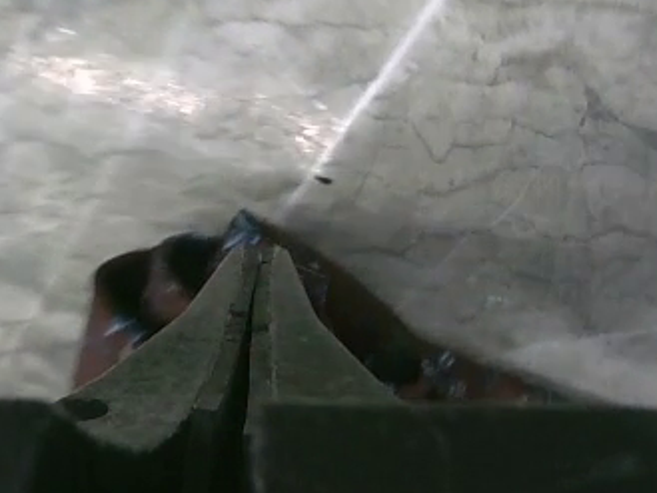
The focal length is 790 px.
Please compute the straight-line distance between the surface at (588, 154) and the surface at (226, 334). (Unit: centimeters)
approximately 9.0cm
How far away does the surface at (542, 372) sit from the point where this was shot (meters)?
approximately 0.178m
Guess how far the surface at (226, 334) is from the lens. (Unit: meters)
approximately 0.100m
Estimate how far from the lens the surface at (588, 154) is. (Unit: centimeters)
approximately 15.6cm
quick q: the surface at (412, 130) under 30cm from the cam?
yes
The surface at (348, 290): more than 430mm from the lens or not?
no
